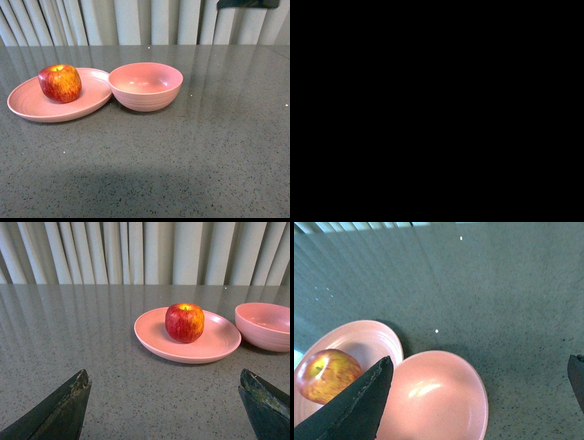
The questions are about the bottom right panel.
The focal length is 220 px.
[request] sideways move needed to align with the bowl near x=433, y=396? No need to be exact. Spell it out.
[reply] left four centimetres
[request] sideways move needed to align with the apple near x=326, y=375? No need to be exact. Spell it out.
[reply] left seventeen centimetres
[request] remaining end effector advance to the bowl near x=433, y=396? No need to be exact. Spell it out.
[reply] eleven centimetres
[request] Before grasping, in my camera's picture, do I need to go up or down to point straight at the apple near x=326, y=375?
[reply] down
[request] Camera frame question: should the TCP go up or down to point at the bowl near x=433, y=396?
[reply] down
